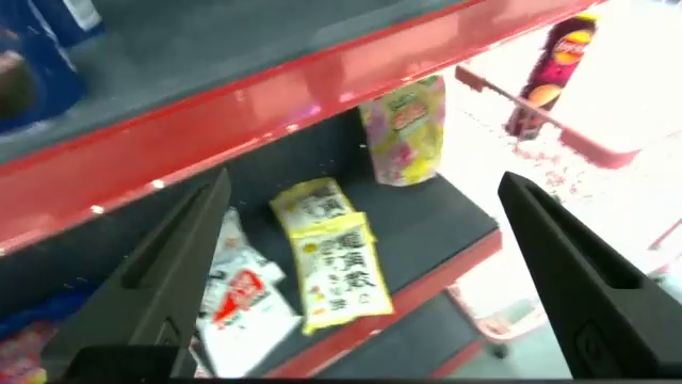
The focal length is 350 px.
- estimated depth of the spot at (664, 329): 6.8 centimetres.
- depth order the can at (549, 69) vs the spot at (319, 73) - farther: The can at (549, 69).
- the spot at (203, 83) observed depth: 19.8 centimetres.
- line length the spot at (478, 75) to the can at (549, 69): 10.2 centimetres.
